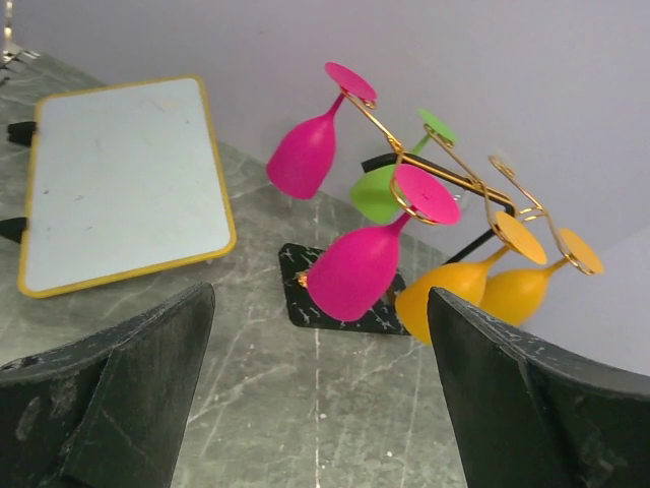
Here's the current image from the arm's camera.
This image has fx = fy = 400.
Q1. Which is nearer to the camera, would you say: the spot at <138, 205> or the spot at <212, 277>?
A1. spot at <138, 205>

Q2. depth of the spot at <393, 115>
I need it in centimeters.
A2. 69

Q3. How far off is the spot at <109, 165> from whoever took this picture? I need it in centimeters.
A3. 46

Q4. Work out how far the spot at <430, 117> is from the camera's viewpoint. I need it in centimeters.
A4. 58

Q5. Has the spot at <263, 237> got more than 30 cm of space between it and the camera? Write 1 for yes and 0 for no.
A5. 1

Q6. Estimate the distance from the camera to the spot at <294, 137>. I need it in centimeters.
A6. 53

